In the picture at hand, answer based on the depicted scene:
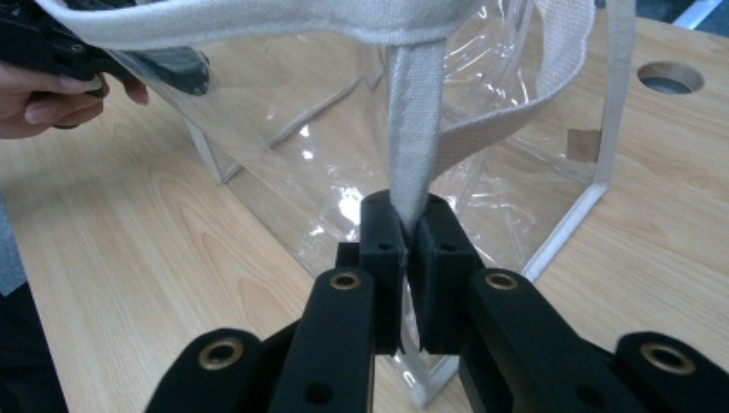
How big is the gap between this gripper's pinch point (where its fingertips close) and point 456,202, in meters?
0.182

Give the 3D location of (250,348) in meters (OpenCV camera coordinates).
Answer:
(-0.018, 0.022, 0.059)

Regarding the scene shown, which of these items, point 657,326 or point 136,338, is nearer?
point 657,326

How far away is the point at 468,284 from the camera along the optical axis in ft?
0.246

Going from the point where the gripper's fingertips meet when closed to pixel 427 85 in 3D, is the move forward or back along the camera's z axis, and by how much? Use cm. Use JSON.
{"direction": "back", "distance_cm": 3.3}

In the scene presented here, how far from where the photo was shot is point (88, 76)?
0.729ft

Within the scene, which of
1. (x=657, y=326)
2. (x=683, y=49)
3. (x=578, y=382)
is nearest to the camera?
(x=578, y=382)

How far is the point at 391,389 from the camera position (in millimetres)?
213

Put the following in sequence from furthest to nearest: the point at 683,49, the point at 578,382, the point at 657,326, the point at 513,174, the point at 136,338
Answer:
1. the point at 683,49
2. the point at 513,174
3. the point at 136,338
4. the point at 657,326
5. the point at 578,382

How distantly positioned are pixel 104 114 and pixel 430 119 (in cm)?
48.4

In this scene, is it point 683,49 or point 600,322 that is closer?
point 600,322

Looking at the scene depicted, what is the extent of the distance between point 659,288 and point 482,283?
223 mm

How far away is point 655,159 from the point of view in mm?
286

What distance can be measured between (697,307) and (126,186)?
1.467 feet

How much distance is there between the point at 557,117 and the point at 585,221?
10.4 centimetres

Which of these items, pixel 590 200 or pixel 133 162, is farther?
pixel 133 162

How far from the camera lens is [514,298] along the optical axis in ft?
0.224

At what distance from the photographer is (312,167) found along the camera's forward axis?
0.328 m

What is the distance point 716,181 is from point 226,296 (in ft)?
1.182

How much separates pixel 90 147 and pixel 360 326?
0.455 m

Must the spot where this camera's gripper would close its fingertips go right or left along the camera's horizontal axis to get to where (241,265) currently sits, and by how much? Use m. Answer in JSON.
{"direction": "left", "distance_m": 0.100}

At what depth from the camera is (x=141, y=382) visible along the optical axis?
0.235 m

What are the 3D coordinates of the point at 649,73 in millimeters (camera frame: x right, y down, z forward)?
(273, -127, 355)

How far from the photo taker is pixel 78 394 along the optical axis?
0.236 metres

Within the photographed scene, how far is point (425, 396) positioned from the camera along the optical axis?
0.206 meters

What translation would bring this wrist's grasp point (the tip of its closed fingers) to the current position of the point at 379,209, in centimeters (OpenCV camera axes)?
(-0.5, -0.6, -1.5)

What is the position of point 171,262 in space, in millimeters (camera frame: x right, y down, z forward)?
(-150, 44, 290)
